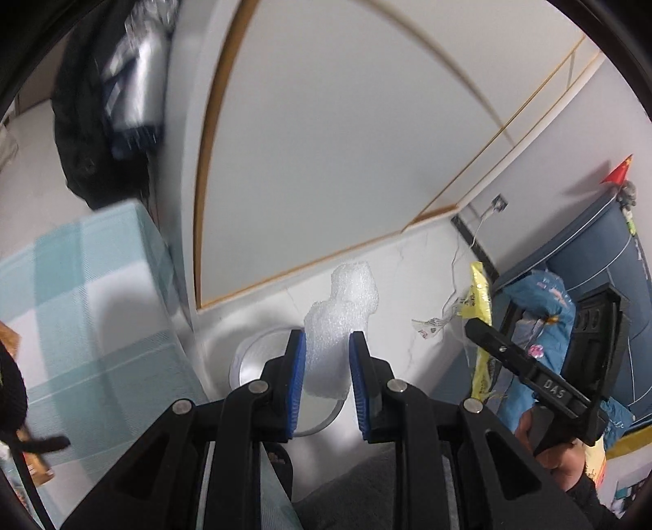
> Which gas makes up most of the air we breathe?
Nitrogen
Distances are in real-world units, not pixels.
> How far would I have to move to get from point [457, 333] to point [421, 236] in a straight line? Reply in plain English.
My estimate is 44.2 cm.
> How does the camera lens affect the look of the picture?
The wide-angle lens makes straight edges look curved and leaves dark corners.
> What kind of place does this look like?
A cluttered room inside a home
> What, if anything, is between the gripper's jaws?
A piece of white, foam-like packing material is between the jaws.
